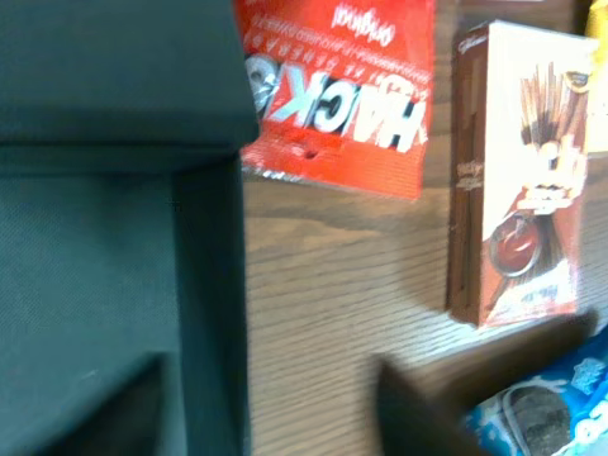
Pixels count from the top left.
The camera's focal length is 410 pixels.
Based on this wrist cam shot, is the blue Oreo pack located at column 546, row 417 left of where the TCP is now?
no
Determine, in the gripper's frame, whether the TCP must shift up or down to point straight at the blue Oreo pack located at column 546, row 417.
down
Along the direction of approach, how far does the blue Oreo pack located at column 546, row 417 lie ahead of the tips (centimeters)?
7.4 cm
